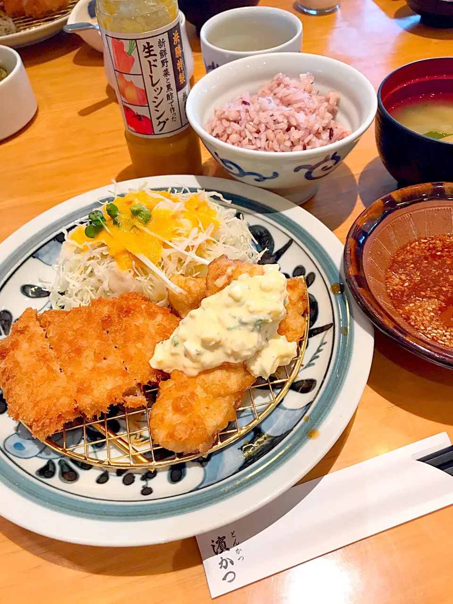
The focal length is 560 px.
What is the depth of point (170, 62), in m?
0.358
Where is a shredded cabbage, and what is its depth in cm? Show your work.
Position in the image: (155, 281)
Opposite edges: (49, 288), (247, 228)
Size in the image = √((247 - 49)² + (288 - 228)²) = 207 px
Actual size ≈ 13.5 cm
Distance from the camera = focal length · actual size / size in the image = 560 · 13.5 / 207 = 36.5 cm
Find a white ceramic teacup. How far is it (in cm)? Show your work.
Position in the image: (248, 34)
Opposite edges: (201, 43), (301, 25)
Size in the image = √((301 - 201)² + (43 - 25)²) = 102 px
Actual size ≈ 8.3 cm
Distance from the camera = focal length · actual size / size in the image = 560 · 8.3 / 102 = 45.6 cm
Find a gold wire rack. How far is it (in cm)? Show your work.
Position in the image: (136, 435)
Opposite edges: (56, 451), (295, 377)
Size in the image = √((295 - 56)² + (451 - 377)²) = 250 px
Actual size ≈ 13.6 cm
Distance from the camera = focal length · actual size / size in the image = 560 · 13.6 / 250 = 30.5 cm
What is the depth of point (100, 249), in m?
0.357
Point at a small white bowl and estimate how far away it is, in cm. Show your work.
Position in the image: (295, 163)
Opposite edges: (189, 121), (373, 118)
Size in the image = √((373 - 189)² + (121 - 118)²) = 184 px
Actual size ≈ 12.5 cm
Distance from the camera = focal length · actual size / size in the image = 560 · 12.5 / 184 = 38.0 cm
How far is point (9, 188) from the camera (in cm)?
45.3
